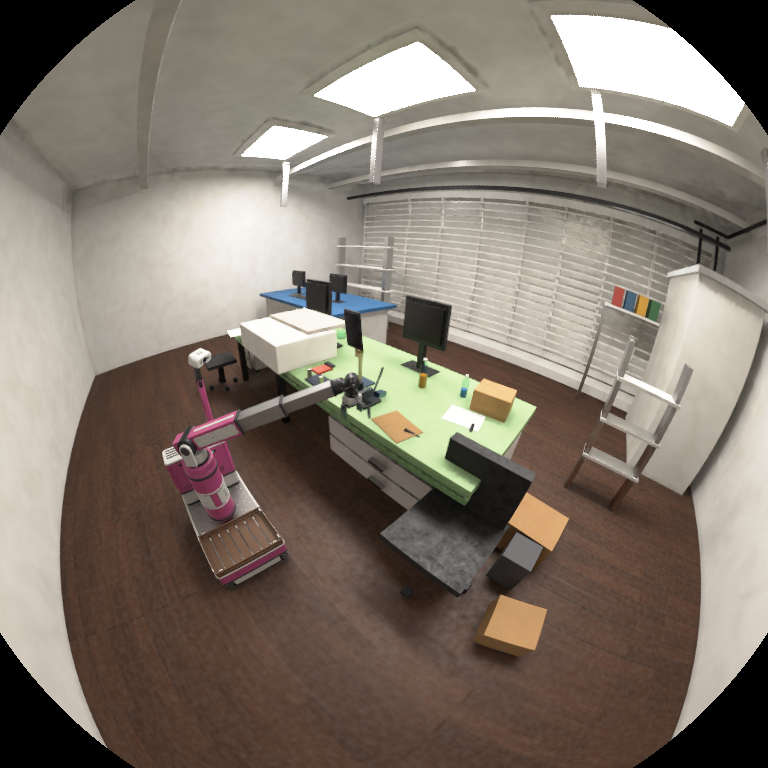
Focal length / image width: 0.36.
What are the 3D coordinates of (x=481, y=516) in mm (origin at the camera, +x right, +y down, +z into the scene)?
(593, 806, 1474)

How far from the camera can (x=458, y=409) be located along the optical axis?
204.9 centimetres

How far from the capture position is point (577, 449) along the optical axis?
282.2 centimetres

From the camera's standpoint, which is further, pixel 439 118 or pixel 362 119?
pixel 362 119

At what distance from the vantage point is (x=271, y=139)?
9.618ft

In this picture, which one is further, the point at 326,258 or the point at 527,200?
the point at 326,258

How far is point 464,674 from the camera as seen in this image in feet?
2.991

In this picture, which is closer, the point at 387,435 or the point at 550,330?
the point at 387,435

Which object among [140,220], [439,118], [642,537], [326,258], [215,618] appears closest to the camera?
[215,618]

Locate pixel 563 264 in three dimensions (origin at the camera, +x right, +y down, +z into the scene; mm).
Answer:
(3424, -2279, 4144)

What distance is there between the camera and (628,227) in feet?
9.264

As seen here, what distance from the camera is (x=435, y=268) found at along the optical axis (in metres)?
6.224

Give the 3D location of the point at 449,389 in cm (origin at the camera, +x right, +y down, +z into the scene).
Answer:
(56.5, 4.7, 233.5)

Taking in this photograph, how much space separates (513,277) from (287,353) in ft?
15.761

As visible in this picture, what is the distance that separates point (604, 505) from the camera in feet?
6.558

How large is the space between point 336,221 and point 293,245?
1.523 meters

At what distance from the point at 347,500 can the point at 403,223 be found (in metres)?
6.729

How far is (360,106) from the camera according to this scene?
2.159 metres

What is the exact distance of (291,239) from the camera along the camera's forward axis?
6.090 metres

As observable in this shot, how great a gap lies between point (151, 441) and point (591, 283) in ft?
23.755

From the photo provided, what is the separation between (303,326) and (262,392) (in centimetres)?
149.1

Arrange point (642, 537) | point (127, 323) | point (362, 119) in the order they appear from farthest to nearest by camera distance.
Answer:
point (127, 323) → point (362, 119) → point (642, 537)

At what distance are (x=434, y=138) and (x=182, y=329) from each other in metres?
6.295
